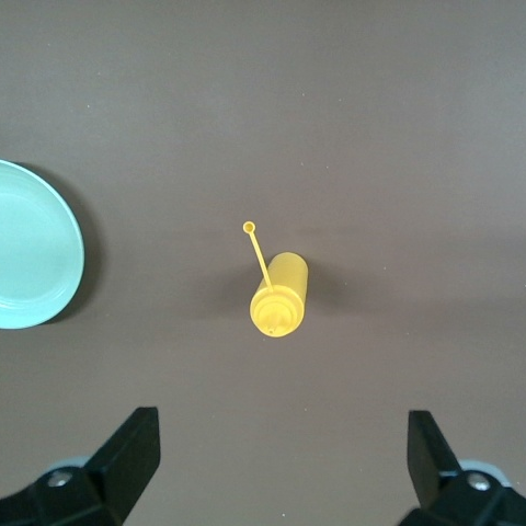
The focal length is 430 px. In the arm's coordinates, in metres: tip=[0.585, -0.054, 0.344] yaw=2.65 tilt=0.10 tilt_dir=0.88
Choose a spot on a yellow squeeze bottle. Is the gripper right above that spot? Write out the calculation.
Yellow squeeze bottle: pixel (276, 309)
Where the gripper would land: (308, 255)
Error right in the image ≈ -0.023 m
Error up in the image ≈ -0.018 m
Image right, in the arm's axes = (cos(yaw), sin(yaw)) = (cos(2.65), sin(2.65)) = (-0.882, 0.472)
Image up, in the arm's axes = (-sin(yaw), cos(yaw)) = (-0.472, -0.882)
Move = error right × image right + error up × image up = -0.023 × (-0.882, 0.472) + (-0.018) × (-0.472, -0.882) = (0.029, 0.005) m
Target = tip + move = (0.585, -0.054) + (0.029, 0.005) = (0.614, -0.049) m
Length of the move = √(0.029² + 0.005²) = 0.029 m
Lined up (within 0.02 m)? 0.029 ≥ 0.02, so no
